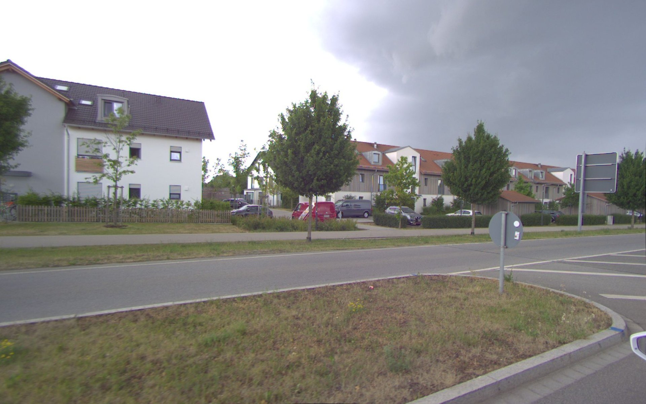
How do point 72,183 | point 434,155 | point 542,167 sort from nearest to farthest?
point 72,183, point 434,155, point 542,167

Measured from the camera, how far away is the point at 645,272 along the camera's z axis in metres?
7.71

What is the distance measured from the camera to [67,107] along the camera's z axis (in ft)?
75.5

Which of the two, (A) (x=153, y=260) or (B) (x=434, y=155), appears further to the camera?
(B) (x=434, y=155)

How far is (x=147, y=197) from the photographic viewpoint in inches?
977

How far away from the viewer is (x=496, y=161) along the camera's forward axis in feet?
66.1

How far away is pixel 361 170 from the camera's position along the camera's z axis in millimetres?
43014

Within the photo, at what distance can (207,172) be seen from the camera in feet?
161

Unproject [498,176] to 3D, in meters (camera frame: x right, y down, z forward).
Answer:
(10.48, -1.60, 20.03)

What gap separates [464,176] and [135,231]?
18.7m

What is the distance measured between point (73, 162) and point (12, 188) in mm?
3583

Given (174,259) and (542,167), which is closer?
(174,259)

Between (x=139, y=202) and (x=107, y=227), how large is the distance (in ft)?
15.8

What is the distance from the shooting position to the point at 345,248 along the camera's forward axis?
10709 millimetres

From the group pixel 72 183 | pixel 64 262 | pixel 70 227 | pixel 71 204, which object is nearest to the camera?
pixel 64 262

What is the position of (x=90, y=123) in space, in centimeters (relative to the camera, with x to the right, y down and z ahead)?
(-1588, -524, 2238)

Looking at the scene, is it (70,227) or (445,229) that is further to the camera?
(445,229)

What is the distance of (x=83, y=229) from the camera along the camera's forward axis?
15.6 meters

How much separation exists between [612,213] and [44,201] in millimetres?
59448

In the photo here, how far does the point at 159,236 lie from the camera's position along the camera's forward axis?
48.7 feet

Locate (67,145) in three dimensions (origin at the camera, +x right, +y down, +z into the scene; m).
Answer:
(-17.39, -3.78, 22.29)

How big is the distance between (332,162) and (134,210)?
14429 mm

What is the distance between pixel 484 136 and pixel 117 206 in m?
23.5
